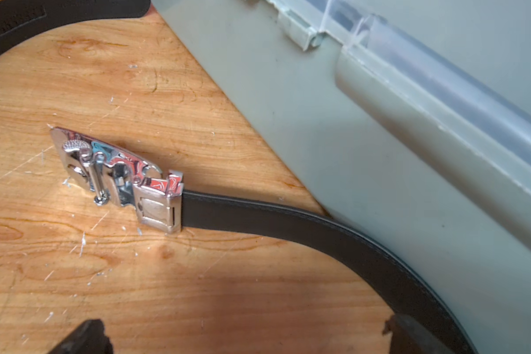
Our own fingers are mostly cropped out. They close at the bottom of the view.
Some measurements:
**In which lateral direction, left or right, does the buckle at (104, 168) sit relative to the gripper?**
For alignment with the buckle at (104, 168), the direction of travel is left.

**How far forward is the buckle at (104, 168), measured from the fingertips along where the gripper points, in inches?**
The along-axis distance from the fingertips to the buckle at (104, 168) works out to 3.1 inches.

